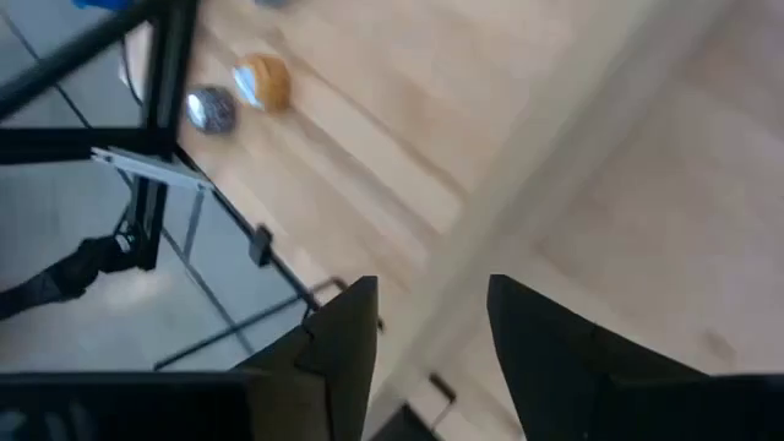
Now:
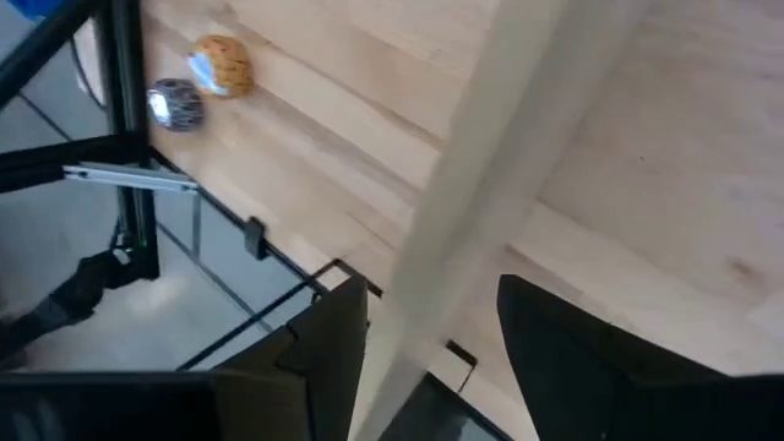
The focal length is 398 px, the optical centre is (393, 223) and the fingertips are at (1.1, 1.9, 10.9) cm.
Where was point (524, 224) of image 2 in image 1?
[522, 270]
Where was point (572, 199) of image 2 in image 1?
[567, 253]
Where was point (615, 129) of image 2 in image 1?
[615, 194]
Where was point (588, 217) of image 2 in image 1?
[580, 272]
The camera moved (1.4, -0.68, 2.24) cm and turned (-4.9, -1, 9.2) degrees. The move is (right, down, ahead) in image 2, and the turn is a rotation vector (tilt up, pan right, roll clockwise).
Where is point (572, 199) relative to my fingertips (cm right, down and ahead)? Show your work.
Same point in image 1: (567, 253)
Lens distortion: small
Corrected for the turn = (567, 253) rotated by (4.9, 1, -9.2) degrees = (575, 190)
Disparity in y = 190 - 199 = -9 px, too small to triangulate
Depth ≈ 27.1 cm
Right of the camera = (x - centre x) * depth / focal length = (572 - 393) * 27.1 / 398 = 12.2 cm
Down from the camera = (y - centre y) * depth / focal length = (199 - 223) * 27.1 / 398 = -1.6 cm
Offset = (right, down, depth) - fingertips = (12.2, -1.6, 27.1) - (1.1, 1.9, 10.9) = (11.1, -3.5, 16.2) cm
If I closed now, would that point be between the fingertips? no
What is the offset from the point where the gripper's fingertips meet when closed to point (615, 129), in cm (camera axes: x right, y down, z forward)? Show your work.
Same point in image 1: (615, 194)
Lens distortion: small
Corrected for the turn = (615, 194) rotated by (4.9, 1, -9.2) degrees = (617, 122)
Disparity in y = 122 - 129 = -7 px, too small to triangulate
Depth ≈ 24.1 cm
Right of the camera ≈ 13.6 cm
Down from the camera ≈ -5.7 cm
Offset = (right, down, depth) - fingertips = (13.6, -5.7, 24.1) - (1.1, 1.9, 10.9) = (12.5, -7.6, 13.2) cm
If I closed now, would that point be between the fingertips? no
